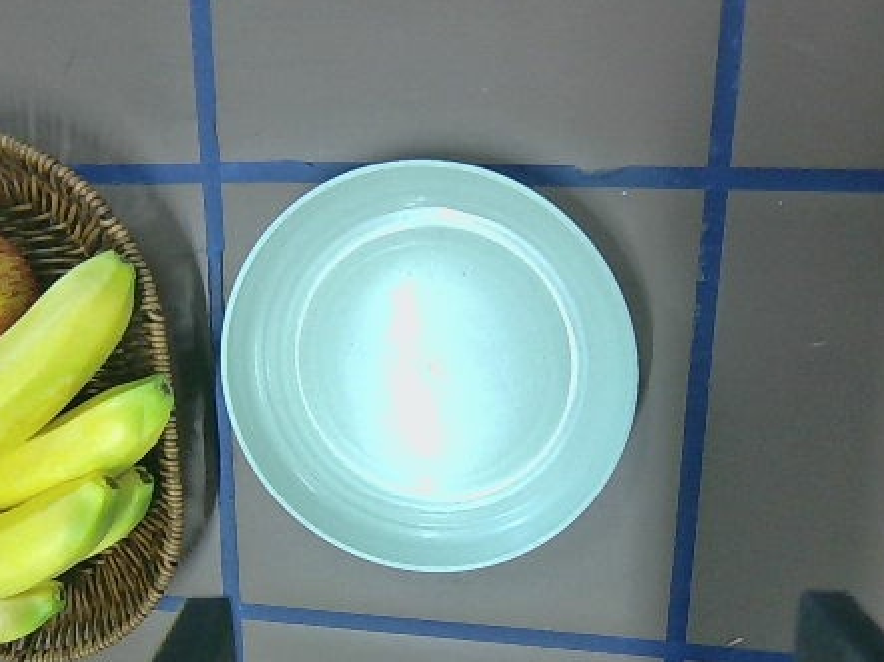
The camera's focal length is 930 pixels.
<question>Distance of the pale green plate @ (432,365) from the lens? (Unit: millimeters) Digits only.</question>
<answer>453</answer>
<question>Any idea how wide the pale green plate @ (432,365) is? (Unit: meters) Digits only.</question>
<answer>0.197</answer>
